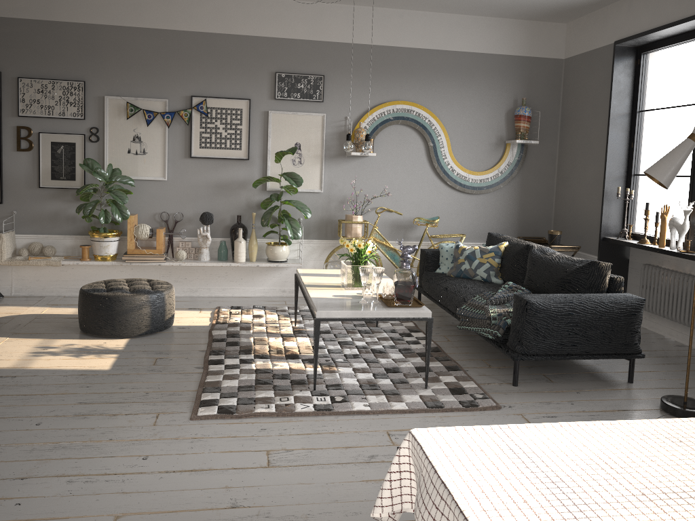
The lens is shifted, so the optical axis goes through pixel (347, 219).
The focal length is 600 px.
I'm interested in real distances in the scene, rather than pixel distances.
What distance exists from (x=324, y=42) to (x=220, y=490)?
4.63 meters

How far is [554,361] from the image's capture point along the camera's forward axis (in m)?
4.40

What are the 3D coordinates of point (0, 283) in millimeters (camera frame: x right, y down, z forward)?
(-3341, 614, 5779)

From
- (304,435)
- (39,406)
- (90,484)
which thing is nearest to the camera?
(90,484)

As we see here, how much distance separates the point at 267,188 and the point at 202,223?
739 mm

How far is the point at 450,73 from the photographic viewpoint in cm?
633

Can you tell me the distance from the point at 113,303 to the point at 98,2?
9.88ft

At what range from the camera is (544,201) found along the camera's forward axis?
6640mm

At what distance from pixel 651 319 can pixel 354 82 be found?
143 inches

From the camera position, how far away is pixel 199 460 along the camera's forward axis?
275cm

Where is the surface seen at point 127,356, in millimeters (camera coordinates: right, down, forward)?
(-1522, 947, 4149)

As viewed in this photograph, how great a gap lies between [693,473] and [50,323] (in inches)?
190

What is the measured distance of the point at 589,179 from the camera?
5989 mm

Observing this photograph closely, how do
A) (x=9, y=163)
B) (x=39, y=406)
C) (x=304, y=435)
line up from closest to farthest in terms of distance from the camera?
(x=304, y=435) < (x=39, y=406) < (x=9, y=163)

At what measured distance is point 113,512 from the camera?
2316 millimetres

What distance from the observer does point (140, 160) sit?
5867mm

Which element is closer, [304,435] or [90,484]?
[90,484]

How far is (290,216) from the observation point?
5934mm

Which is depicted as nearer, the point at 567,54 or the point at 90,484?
the point at 90,484

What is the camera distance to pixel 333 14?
6.07m

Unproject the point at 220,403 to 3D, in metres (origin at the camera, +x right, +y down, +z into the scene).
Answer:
(-0.70, 1.02, 3.33)

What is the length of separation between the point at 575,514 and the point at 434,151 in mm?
5469

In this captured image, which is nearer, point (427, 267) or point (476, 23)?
point (427, 267)
